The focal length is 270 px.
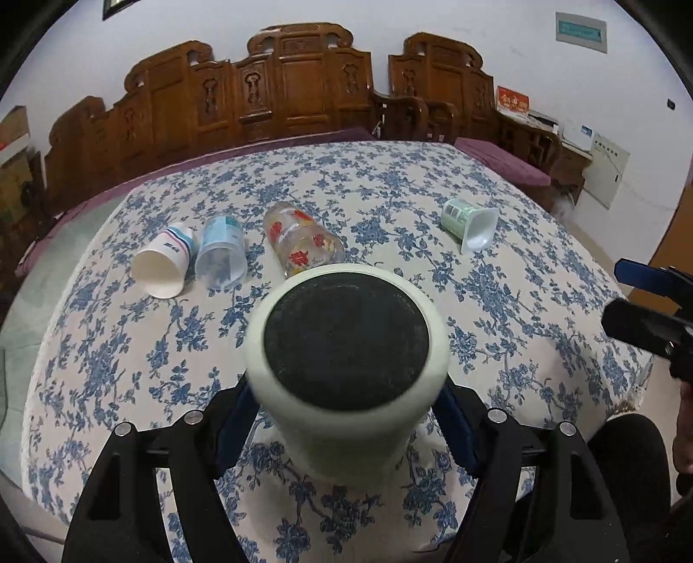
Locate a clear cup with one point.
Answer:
(221, 256)

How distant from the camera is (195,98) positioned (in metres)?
0.884

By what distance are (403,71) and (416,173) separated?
1.076 m

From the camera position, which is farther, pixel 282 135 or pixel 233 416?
pixel 282 135

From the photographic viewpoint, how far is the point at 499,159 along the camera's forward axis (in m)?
0.947

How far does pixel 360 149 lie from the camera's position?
0.613 meters

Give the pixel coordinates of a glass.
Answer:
(303, 238)

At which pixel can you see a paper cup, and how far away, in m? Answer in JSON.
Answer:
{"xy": [163, 264], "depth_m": 0.243}

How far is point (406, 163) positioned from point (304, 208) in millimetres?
307

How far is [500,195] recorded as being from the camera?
0.464 m

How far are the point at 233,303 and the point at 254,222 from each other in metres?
0.161

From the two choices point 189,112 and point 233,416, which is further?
point 189,112

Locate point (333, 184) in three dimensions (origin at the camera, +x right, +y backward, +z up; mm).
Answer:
(-24, -456, 201)

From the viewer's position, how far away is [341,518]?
13.4 centimetres

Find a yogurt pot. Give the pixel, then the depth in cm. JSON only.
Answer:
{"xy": [470, 223], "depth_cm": 29.8}

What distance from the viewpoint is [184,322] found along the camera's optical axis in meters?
0.245

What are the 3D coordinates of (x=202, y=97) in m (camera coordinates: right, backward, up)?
(-0.707, -0.894, 0.971)

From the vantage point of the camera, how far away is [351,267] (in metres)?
0.101

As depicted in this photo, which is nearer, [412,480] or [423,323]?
[423,323]

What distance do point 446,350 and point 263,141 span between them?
4.387ft

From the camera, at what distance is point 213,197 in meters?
0.437
